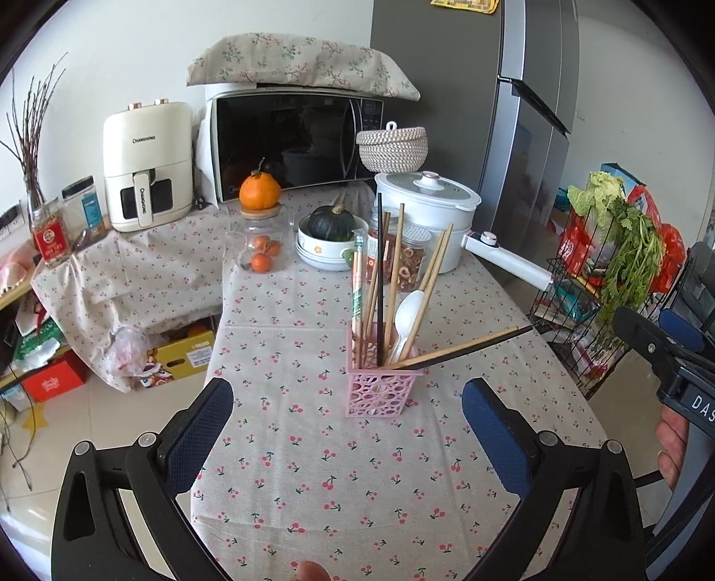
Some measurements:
Along the viewing direction, how far away is the white spoon at (407, 313) in centimetres? Digits only.
28.5

Please compute the straight-line distance between point (160, 287) and the air fryer at (145, 165). Measure in centimetres. Digits only.
29.2

How much more distant than the green-printed paper sleeve at (358, 286) is the green squash at (333, 223) in centimetres? Digits only.
22.9

Who's closer to the camera, the woven basket at (392, 149) or the pink holder at (380, 390)?
pink holder

What is the depth value of point (160, 287) in centimetres? Digits only.
55.0

Would you say the microwave at (295, 138) or the orange at (260, 192) is farther from the camera?
microwave

Work out whether the white pot at (425, 214) or point (182, 251) is the more distant one.
point (182, 251)

Checking: how far is the air fryer at (145, 165) from my camera right now in centimetres? Digits only.
41.1

